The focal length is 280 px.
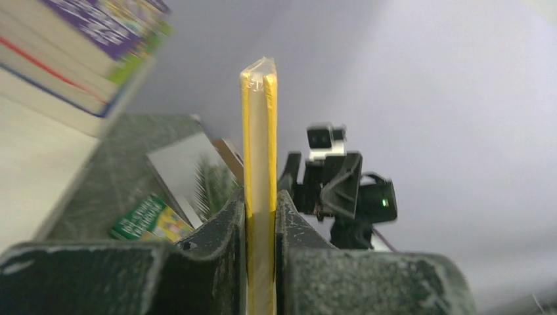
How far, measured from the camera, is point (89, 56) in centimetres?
23.9

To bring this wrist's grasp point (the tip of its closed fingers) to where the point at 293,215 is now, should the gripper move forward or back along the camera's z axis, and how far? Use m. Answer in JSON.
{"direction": "back", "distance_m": 0.046}

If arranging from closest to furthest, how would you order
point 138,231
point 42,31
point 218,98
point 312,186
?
point 42,31 < point 312,186 < point 138,231 < point 218,98

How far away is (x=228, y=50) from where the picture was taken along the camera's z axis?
0.882 meters

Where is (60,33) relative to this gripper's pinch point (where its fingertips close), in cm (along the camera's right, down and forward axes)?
(-16.9, -12.0, 7.7)

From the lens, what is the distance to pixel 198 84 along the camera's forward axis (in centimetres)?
93.2

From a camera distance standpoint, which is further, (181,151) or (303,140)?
(303,140)

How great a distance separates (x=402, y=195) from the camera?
76.9 cm

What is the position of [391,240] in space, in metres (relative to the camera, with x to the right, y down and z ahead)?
(0.321, 0.230, 0.798)

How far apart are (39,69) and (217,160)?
57.5 centimetres

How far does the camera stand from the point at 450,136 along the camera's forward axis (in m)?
0.698

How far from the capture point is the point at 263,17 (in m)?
0.853

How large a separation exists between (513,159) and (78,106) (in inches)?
32.50

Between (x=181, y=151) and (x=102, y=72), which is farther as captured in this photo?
(x=181, y=151)

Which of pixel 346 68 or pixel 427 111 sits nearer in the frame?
pixel 427 111

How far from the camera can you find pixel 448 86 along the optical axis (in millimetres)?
690

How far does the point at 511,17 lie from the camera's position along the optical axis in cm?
62.3

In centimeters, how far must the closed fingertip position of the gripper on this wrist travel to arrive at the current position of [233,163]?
71.3

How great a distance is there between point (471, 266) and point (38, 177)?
876 mm

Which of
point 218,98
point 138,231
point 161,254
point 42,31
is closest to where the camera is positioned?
point 161,254

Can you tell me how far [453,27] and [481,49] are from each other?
8.3cm

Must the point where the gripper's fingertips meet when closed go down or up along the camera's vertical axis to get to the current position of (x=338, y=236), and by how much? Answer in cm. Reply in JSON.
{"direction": "down", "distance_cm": 12.1}

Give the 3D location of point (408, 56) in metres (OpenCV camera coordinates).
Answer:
(0.337, -0.263, 0.722)

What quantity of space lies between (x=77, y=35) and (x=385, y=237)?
810 mm

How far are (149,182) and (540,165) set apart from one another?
92.5cm

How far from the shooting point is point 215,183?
772mm

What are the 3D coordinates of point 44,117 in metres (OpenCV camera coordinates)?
(-0.216, -0.039, 0.260)
